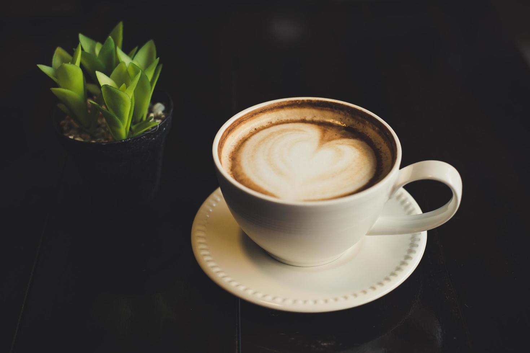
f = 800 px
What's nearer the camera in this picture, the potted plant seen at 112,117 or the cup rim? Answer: The cup rim
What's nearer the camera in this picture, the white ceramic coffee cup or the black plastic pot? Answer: The white ceramic coffee cup
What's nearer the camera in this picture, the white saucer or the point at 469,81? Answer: The white saucer
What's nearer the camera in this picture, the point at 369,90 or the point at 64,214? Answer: The point at 64,214
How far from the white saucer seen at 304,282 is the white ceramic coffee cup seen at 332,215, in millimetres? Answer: 53 mm
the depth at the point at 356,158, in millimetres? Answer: 487 mm
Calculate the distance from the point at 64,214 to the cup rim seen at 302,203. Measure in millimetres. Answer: 197 mm
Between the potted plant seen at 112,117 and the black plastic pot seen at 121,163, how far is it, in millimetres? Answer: 41 mm
